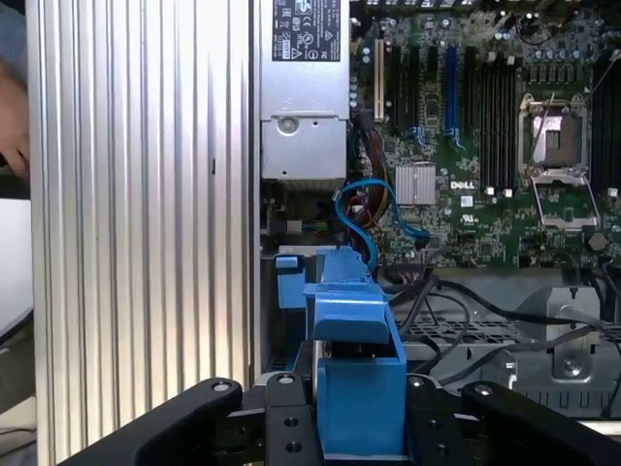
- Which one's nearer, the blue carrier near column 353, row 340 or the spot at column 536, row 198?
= blue carrier near column 353, row 340
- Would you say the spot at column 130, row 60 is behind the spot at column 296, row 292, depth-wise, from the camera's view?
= yes
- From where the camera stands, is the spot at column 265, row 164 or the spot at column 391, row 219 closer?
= spot at column 265, row 164
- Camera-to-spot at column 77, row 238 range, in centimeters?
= 44.3
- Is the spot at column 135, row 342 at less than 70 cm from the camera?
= yes
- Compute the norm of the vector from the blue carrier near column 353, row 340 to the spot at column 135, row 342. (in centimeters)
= 41.3
